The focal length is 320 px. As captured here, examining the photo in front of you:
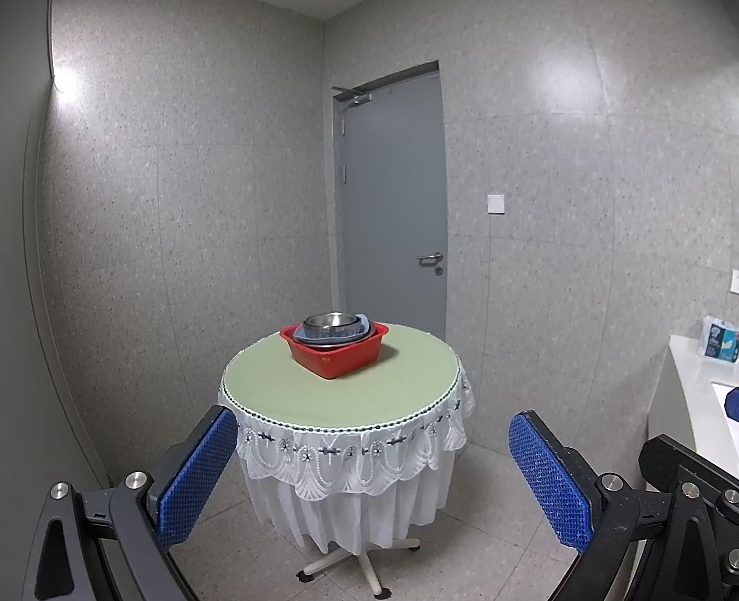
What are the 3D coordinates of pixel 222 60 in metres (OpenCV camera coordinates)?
(-0.873, -1.441, 1.418)

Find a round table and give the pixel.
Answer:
(341, 393)

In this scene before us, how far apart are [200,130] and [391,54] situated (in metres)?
1.242

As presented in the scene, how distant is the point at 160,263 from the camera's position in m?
1.446

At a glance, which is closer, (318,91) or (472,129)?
(472,129)

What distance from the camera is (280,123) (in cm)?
187.7

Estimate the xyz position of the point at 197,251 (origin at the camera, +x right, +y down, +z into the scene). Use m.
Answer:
(-0.949, -0.271, 1.615)

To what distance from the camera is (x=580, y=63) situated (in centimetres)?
96.1

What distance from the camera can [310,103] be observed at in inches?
80.00

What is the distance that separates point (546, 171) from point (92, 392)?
245.1cm

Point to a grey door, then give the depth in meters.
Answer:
(394,201), 1.926 meters

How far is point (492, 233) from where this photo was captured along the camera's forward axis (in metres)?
1.494

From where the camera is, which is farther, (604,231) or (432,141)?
(432,141)

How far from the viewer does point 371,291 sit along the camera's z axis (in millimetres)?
2216

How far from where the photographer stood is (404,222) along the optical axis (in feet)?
6.227

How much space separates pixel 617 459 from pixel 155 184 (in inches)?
107.71

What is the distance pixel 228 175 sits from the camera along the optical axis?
1.680m

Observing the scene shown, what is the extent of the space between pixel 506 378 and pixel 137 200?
2.108 meters

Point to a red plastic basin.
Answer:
(338, 357)

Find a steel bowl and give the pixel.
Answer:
[331,322]
